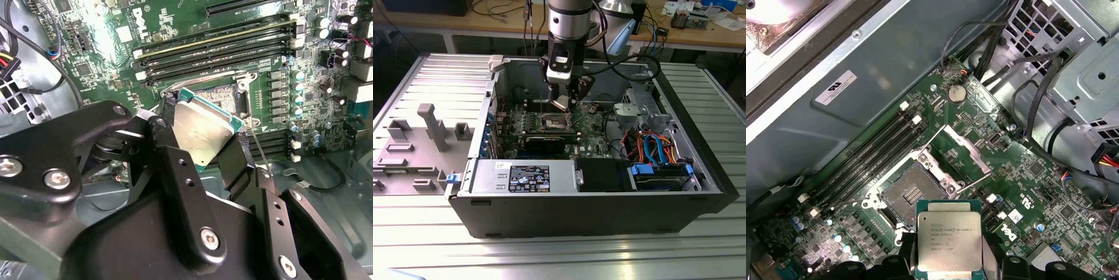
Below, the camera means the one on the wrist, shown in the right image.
In camera coordinates, the coin battery at <955, 92> has a depth of 261 millimeters.
Edge to edge, the coin battery at <955, 92> spans 22 millimeters.
